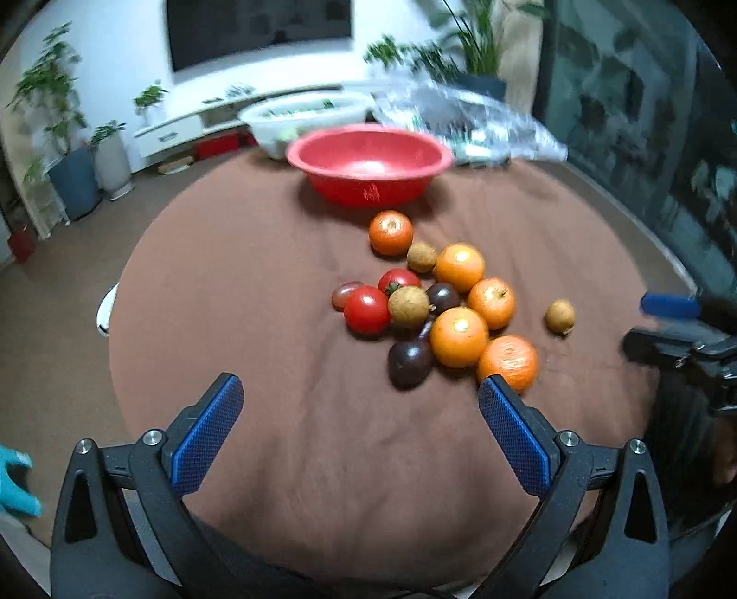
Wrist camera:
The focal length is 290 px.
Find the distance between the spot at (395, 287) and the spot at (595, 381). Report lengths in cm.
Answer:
About 20.0cm apart.
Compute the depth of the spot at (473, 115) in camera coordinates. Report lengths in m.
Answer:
Somewhere near 0.484m.
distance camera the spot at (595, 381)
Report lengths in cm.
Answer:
I'd estimate 18.6cm.
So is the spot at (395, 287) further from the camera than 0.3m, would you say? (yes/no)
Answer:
No.
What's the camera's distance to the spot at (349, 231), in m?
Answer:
About 0.312m.
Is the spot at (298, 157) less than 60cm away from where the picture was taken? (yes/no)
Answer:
Yes.
